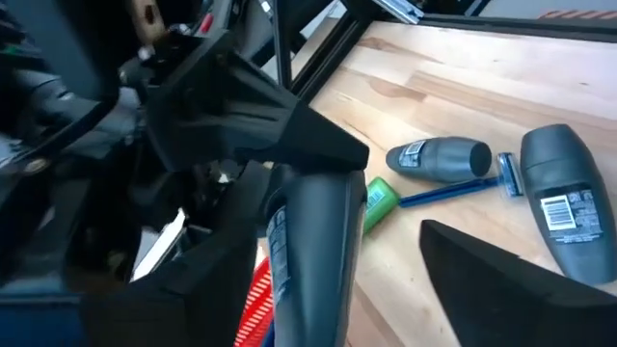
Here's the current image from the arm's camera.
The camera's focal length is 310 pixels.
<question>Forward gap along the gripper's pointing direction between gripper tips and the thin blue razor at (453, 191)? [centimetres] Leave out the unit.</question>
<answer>18.0</answer>
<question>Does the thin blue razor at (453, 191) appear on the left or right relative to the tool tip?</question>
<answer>right</answer>
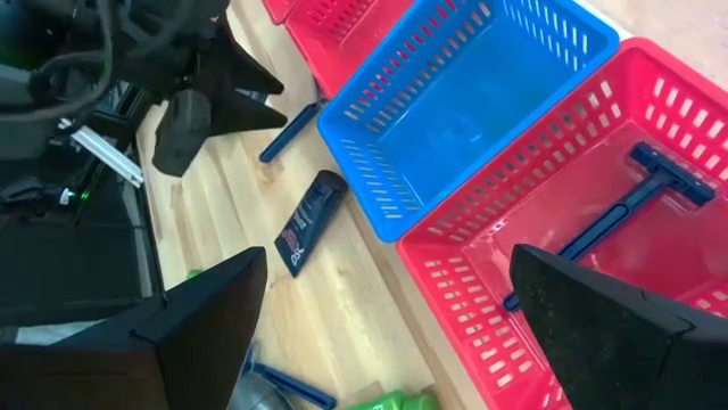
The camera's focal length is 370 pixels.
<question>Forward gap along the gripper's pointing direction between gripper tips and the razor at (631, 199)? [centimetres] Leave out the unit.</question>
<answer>7.8</answer>
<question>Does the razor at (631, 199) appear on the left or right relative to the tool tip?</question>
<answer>right</answer>
